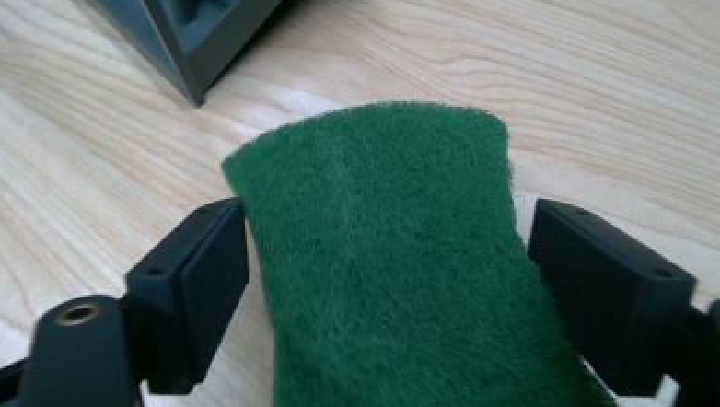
Estimate how far from the lens the point at pixel column 196, row 24 is. Tell me briefly.
It's 13 centimeters away.

Which is the closer of the two, the surface at column 150, row 50 or the surface at column 56, row 39? Tell me briefly.
The surface at column 150, row 50 is the nearer one.

Length of the straight line joining the point at pixel column 196, row 24 and the surface at column 494, row 269? Tell me briefly.
I get 12 centimeters.

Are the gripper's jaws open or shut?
Open, one on each side

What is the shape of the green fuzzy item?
Roughly rectangular, with a curved top edge

Depth estimate for the surface at column 525, row 271, please. Tell me briefly.
8 centimeters, roughly.

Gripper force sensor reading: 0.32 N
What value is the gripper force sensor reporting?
0.32 N

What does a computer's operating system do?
It manages the computer's hardware and lets other programs run.

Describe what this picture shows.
A fuzzy green scouring pad lies between two black gripper jaws on a light wood-grain surface, with part of a dark object at the top left.

